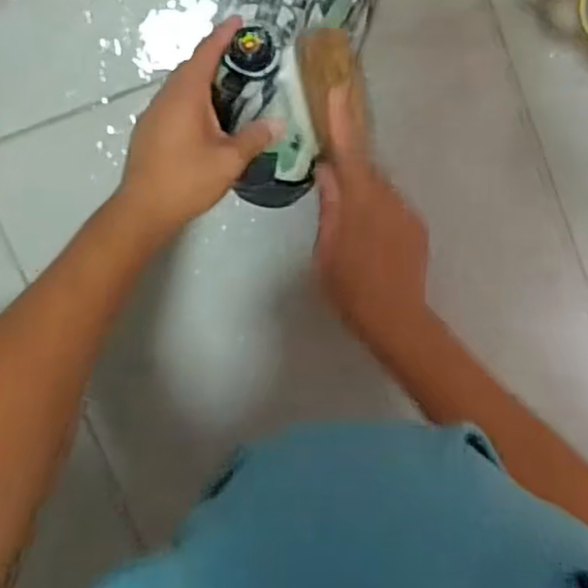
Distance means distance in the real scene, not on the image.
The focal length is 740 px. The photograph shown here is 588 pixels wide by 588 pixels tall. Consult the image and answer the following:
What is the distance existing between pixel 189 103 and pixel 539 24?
26.6cm

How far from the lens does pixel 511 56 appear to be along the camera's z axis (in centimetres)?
51.1

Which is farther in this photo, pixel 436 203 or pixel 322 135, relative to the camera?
pixel 436 203

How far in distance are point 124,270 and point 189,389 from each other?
0.221 metres

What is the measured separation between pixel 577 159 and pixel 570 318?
0.412 feet

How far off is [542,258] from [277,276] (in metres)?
0.204

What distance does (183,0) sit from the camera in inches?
19.78

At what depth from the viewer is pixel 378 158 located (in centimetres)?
53.5

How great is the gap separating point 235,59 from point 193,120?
0.063 metres

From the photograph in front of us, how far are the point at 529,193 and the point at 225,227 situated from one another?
9.09 inches

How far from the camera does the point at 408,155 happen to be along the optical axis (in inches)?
21.06

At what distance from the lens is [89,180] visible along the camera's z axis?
0.541 m

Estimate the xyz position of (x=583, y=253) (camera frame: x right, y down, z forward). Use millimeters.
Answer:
(223, -34, 570)

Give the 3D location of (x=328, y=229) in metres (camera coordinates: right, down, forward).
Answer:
(0.022, -0.044, 0.479)

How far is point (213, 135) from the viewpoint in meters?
0.434

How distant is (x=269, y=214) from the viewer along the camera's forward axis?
1.843 ft

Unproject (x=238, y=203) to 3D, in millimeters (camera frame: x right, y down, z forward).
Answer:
(-42, -71, 556)

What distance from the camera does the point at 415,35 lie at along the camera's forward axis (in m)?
0.504

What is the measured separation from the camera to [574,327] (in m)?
0.589

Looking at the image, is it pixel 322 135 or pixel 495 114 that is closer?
pixel 322 135
